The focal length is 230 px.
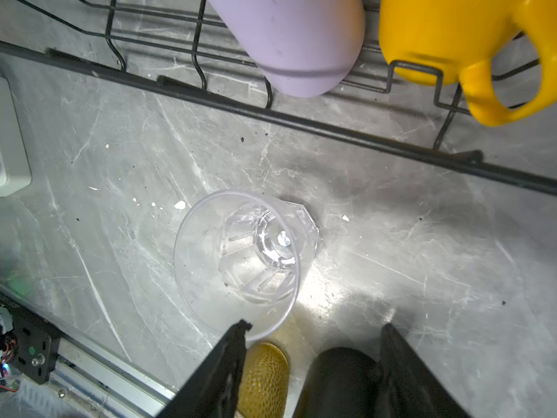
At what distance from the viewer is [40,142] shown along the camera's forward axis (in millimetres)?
344

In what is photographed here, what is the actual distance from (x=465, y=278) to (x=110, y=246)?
373 millimetres

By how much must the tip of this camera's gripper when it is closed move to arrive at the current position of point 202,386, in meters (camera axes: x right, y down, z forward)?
(-0.032, -0.004, -0.029)

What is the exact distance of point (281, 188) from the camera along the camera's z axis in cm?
22.3

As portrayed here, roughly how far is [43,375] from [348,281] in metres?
0.41

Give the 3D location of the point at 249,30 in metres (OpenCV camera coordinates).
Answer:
(-0.013, -0.082, 0.116)

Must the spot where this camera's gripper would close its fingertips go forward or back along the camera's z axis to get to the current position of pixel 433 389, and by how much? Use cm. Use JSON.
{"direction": "back", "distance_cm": 3.5}

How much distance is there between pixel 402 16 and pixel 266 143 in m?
0.14

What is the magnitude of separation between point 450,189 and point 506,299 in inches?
3.50

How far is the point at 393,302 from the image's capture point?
0.19 meters

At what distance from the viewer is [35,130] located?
1.135 ft

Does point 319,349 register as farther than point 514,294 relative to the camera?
Yes

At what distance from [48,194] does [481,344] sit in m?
0.50

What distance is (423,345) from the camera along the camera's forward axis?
0.606 feet

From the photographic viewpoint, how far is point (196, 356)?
275mm

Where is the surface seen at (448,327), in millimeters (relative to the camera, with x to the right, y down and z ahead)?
(138, 91, 177)

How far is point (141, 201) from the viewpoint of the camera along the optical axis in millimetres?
289

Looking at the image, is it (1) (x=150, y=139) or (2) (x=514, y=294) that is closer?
(2) (x=514, y=294)

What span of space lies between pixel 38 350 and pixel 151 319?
0.17 m

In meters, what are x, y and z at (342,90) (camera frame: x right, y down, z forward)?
(0.056, -0.097, 0.196)

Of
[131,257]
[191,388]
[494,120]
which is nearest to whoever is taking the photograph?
[191,388]

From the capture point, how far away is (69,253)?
1.110 feet

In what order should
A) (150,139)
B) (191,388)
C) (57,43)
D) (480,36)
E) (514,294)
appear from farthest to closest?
(57,43), (150,139), (514,294), (480,36), (191,388)

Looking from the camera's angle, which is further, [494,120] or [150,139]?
[150,139]

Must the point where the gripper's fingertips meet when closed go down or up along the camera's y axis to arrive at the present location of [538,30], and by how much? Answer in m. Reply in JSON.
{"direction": "up", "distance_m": 0.108}

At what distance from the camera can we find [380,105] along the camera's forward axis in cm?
18.4

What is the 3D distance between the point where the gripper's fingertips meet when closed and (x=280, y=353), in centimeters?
16.1
